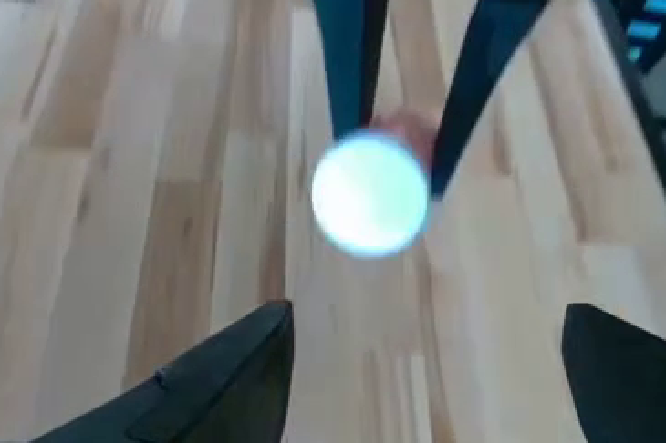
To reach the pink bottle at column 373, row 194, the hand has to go left.
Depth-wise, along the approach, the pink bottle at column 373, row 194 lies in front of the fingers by 0.03 m.
